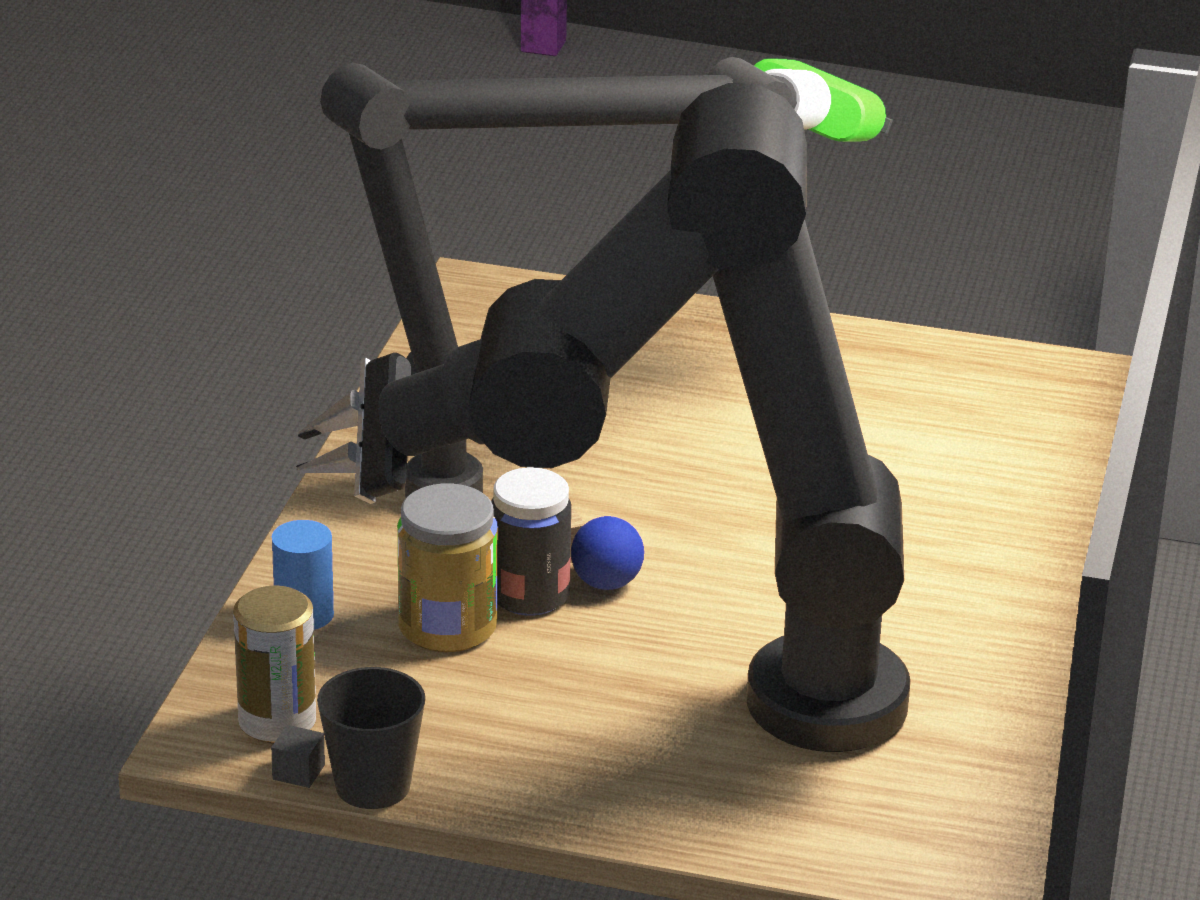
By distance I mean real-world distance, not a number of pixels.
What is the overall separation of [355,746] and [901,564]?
1.539 feet

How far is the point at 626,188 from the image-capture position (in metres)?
5.353

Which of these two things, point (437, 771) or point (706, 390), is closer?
point (437, 771)

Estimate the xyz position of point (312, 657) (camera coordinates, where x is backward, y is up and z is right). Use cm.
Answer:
(-274.7, -17.4, -24.1)

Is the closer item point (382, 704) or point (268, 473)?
point (382, 704)

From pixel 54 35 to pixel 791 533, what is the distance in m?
3.411

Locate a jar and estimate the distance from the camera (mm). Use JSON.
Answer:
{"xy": [532, 540], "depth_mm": 2885}

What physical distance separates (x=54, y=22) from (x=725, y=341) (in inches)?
110.23

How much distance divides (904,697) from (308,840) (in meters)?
1.299

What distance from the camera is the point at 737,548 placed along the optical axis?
9.956 feet

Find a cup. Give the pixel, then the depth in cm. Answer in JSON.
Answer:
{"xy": [371, 733], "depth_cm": 263.8}

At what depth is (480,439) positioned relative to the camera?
2.597m

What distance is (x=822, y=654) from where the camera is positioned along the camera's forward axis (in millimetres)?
2753

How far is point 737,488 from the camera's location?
312.2 cm

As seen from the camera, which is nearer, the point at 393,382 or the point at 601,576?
the point at 393,382

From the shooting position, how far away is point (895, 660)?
2.829 meters

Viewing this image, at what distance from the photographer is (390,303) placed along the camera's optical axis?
5.013 meters

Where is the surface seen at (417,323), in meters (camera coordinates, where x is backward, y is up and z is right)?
(-2.957, 0.114, -0.165)

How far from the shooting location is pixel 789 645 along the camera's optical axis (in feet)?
9.106
